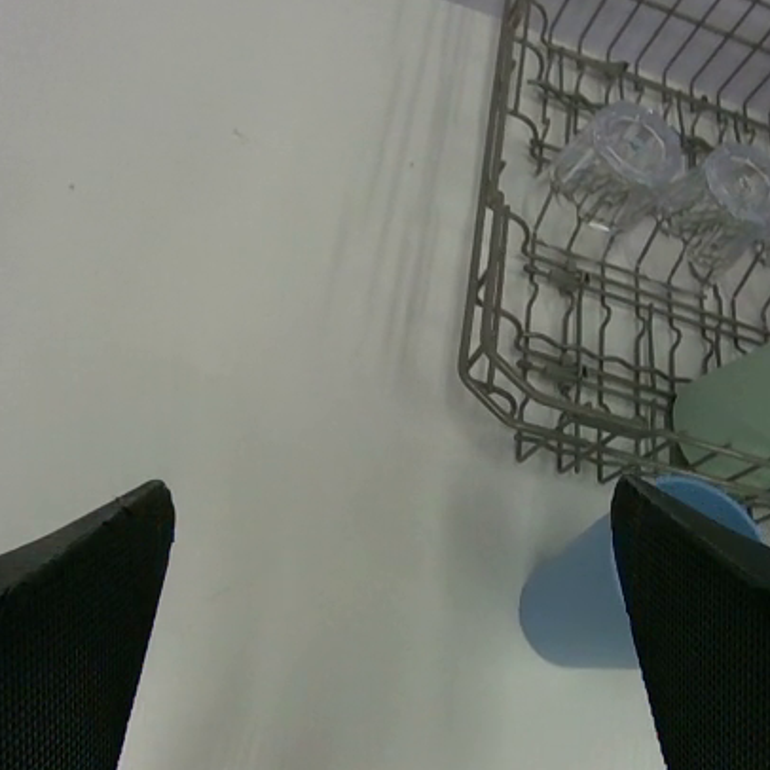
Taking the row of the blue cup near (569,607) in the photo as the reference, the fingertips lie above it.
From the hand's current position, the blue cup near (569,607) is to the right.
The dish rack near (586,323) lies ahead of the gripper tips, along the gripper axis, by 30 centimetres.
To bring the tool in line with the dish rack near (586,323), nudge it right.
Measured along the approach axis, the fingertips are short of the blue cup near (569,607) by 8 centimetres.
